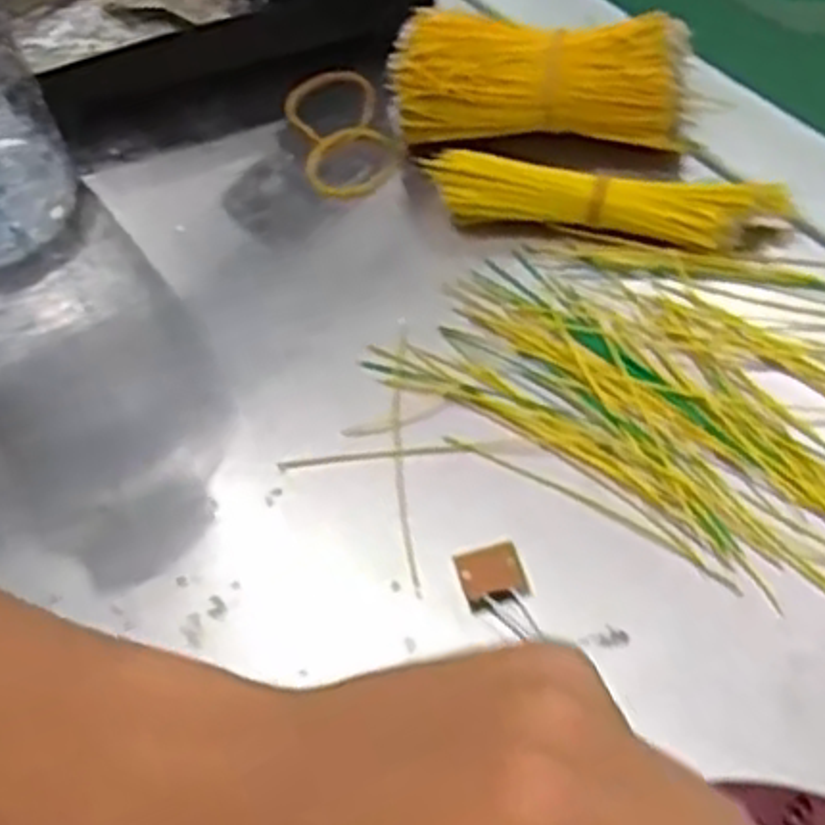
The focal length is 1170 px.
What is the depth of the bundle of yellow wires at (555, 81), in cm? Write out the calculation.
Endpoints: (389, 81), (686, 83)
Real span ≈ 10.4 cm
Span in the image = √((686 - 389)² + (83 - 81)²) = 297 px
Distance = focal length · real span / span in the image = 1170 · 10.4 / 297 = 41.0 cm
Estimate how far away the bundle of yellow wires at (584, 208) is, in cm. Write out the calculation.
Endpoints: (427, 178), (789, 221)
Real span ≈ 12.0 cm
Span in the image = √((789 - 427)² + (221 - 178)²) = 365 px
Distance = focal length · real span / span in the image = 1170 · 12.0 / 365 = 38.5 cm
